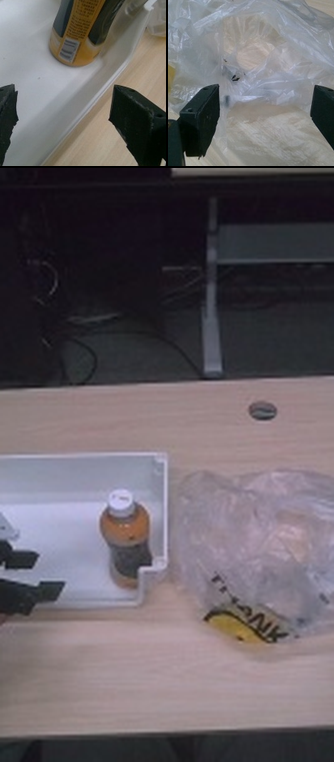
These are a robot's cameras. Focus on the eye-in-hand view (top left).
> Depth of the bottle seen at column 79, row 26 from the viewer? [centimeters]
15.7
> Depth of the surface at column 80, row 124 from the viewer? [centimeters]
18.1
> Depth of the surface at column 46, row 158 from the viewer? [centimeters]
15.7
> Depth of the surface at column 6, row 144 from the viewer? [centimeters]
7.4
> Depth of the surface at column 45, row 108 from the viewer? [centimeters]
17.8
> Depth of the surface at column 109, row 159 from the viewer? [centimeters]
17.5
